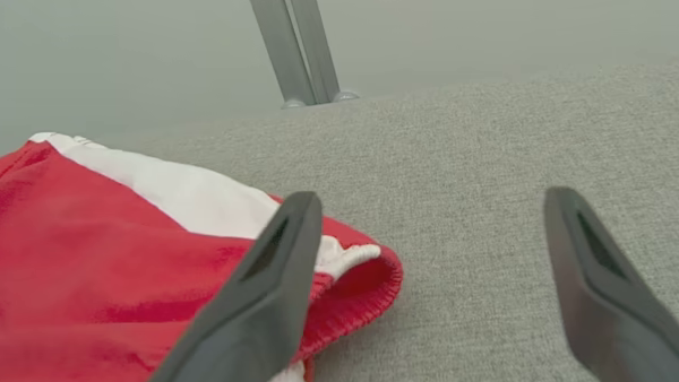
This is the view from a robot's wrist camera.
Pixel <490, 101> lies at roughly 0.348 m from the camera.
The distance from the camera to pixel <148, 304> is 0.202 m.
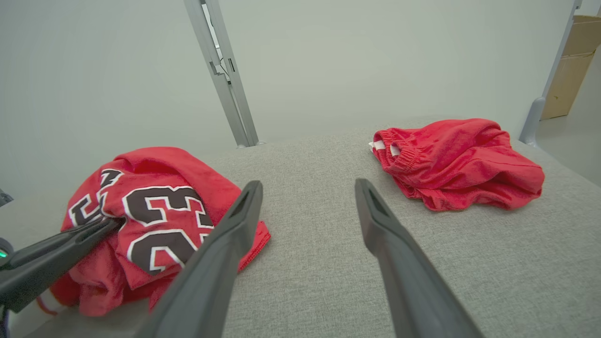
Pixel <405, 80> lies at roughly 0.681 m from the camera.
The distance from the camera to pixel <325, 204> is 0.283 m.
